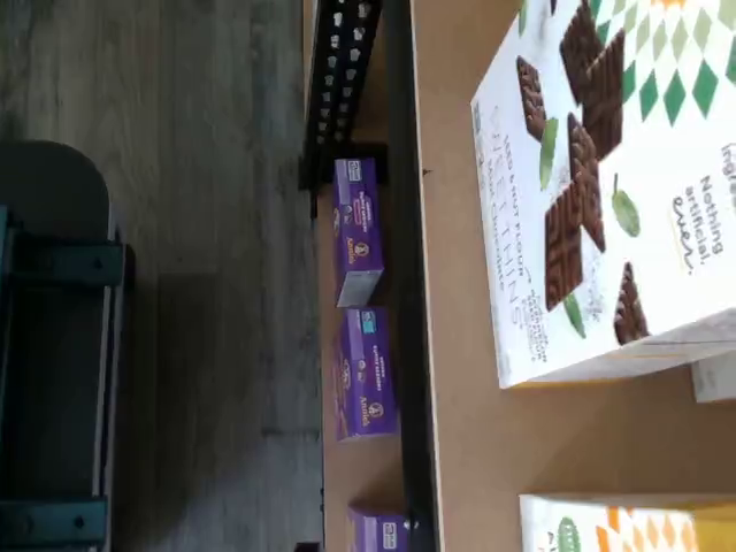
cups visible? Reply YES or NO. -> NO
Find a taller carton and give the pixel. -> (x=598, y=194)
